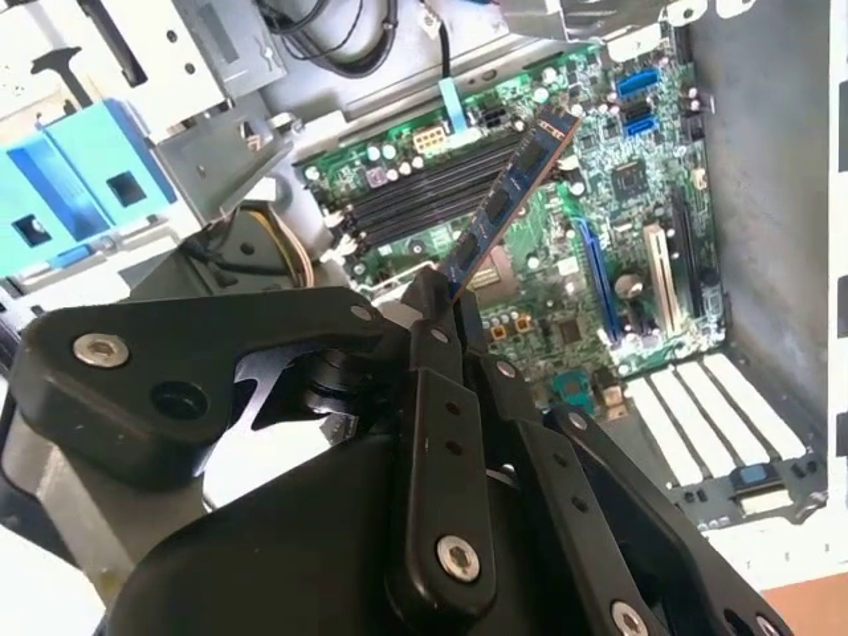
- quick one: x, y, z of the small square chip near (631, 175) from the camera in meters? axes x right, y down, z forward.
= (0.135, -0.092, 0.338)
